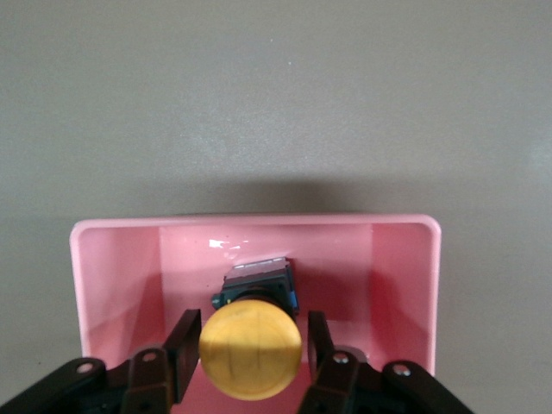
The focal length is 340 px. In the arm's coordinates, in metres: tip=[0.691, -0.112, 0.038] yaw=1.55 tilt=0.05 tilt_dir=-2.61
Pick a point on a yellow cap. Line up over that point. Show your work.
Yellow cap: pixel (250, 341)
Going straight down, the gripper lands at: (256, 329)
Error right in the image: about 0.002 m
Error up in the image: about 0.014 m, after correcting for the viewing angle (in raw pixels, the point is below the landing spot)
Image right, in the arm's axes = (cos(yaw), sin(yaw)) = (cos(1.55), sin(1.55)) = (0.021, 1.000)
Image up, in the arm's axes = (-sin(yaw), cos(yaw)) = (-1.000, 0.021)
Move = error right * image right + error up * image up = 0.002 * (0.021, 1.000) + 0.014 * (-1.000, 0.021) = (-0.014, 0.002) m
Goal = tip + move = (0.691, -0.112) + (-0.014, 0.002) = (0.677, -0.110) m
Distance to move = sqrt((-0.014)^2 + 0.002^2) = 0.014 m
Lined up before the move (within 0.02 m)? 0.014 < 0.02, so yes
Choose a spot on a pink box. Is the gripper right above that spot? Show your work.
Pink box: pixel (366, 267)
Going straight down, the gripper lands at: (256, 329)
Error right in the image: about 0.063 m
Error up in the image: about 0.021 m
Image right, in the arm's axes = (cos(yaw), sin(yaw)) = (cos(1.55), sin(1.55)) = (0.021, 1.000)
Image up, in the arm's axes = (-sin(yaw), cos(yaw)) = (-1.000, 0.021)
Move = error right * image right + error up * image up = 0.063 * (0.021, 1.000) + 0.021 * (-1.000, 0.021) = (-0.020, 0.063) m
Goal = tip + move = (0.691, -0.112) + (-0.020, 0.063) = (0.671, -0.049) m
Distance to move = sqrt((-0.020)^2 + 0.063^2) = 0.066 m
Lined up (within 0.02 m)? 0.066 >= 0.02, so no
